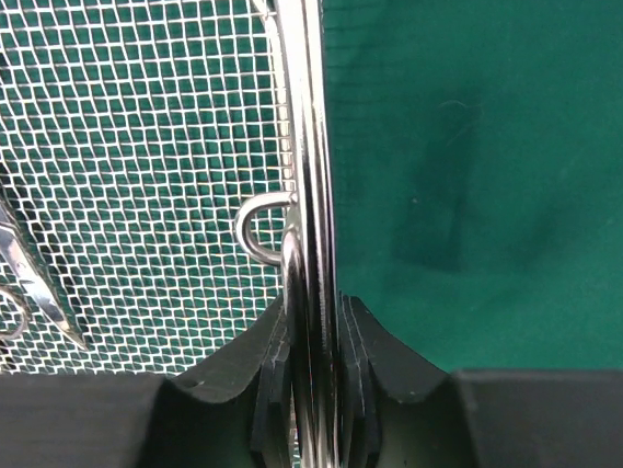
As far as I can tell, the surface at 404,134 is 0.141 meters from the camera.
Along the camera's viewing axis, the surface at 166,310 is 0.187 meters out.
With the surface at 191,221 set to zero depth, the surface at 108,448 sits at -0.135 meters.
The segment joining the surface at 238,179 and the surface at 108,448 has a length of 0.130 meters.
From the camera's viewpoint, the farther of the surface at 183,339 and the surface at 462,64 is the surface at 183,339.
